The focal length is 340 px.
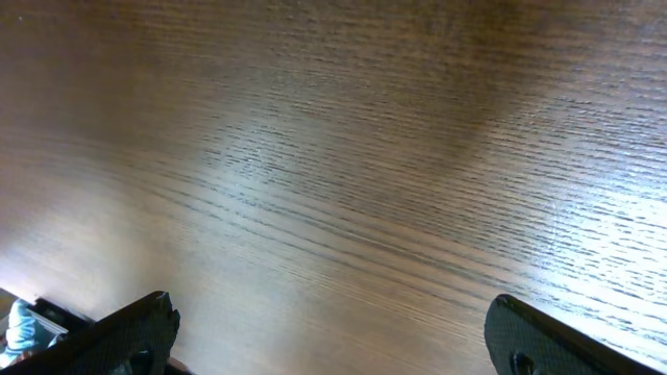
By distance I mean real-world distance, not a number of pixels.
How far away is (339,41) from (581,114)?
7.1cm

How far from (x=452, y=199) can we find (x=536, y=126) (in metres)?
0.036

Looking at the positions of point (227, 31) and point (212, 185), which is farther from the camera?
point (212, 185)

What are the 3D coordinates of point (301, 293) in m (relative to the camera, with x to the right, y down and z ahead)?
(-0.017, 0.063, 0.199)

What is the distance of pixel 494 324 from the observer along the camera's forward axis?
0.302 ft

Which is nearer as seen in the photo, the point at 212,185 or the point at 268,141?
the point at 268,141

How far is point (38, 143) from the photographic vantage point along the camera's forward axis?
0.228 m

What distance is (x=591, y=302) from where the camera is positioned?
0.122m

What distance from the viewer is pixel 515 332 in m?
0.081

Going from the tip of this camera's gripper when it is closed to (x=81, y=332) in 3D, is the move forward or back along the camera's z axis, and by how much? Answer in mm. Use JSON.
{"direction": "back", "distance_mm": 28}

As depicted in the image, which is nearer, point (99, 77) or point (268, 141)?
point (268, 141)

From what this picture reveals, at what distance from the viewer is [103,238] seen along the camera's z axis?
0.276 meters

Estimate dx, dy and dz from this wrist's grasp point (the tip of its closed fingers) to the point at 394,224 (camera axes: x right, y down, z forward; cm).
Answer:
(2.6, -1.9, 4.4)

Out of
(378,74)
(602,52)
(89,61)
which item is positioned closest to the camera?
(602,52)

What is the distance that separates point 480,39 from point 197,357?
1.308 feet

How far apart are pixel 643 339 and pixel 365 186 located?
0.114 metres

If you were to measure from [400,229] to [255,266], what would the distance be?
0.101m

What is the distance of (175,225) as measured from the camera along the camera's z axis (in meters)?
0.215

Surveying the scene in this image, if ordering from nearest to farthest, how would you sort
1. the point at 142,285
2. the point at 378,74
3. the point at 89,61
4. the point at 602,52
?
the point at 602,52 < the point at 378,74 < the point at 89,61 < the point at 142,285

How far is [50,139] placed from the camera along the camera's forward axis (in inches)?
8.55

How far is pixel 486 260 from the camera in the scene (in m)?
0.130

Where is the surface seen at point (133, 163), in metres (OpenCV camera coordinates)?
(-0.113, -0.014, 0.193)

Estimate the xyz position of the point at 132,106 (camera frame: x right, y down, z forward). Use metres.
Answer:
(-0.097, -0.039, 0.164)

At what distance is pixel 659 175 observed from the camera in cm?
9.0

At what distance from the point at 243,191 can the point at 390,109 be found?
88 mm

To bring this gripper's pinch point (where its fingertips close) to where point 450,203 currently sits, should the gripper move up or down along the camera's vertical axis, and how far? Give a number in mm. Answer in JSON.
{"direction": "up", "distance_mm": 29}

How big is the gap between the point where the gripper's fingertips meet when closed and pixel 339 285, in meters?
0.087
